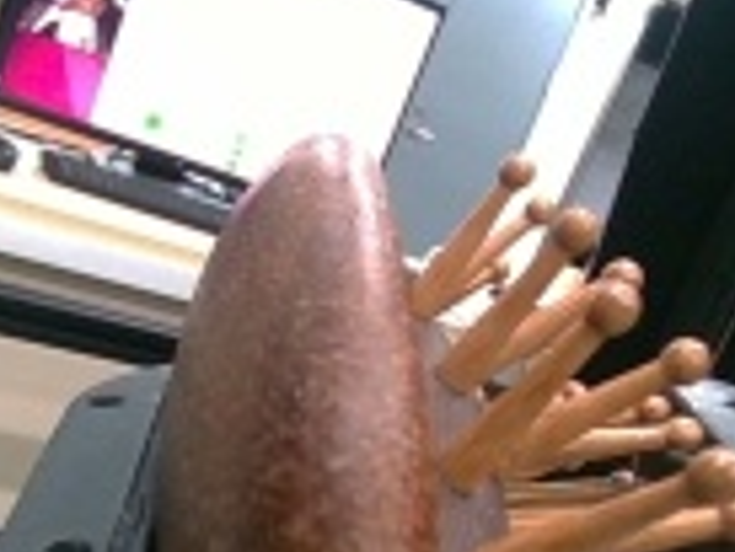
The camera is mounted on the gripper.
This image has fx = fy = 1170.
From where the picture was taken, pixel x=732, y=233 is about 139 centimeters away.
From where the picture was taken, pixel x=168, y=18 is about 164 centimeters away.
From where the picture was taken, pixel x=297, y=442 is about 8 centimeters away.
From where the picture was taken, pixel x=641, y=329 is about 142 centimeters away.
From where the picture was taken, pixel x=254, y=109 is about 172 centimeters away.
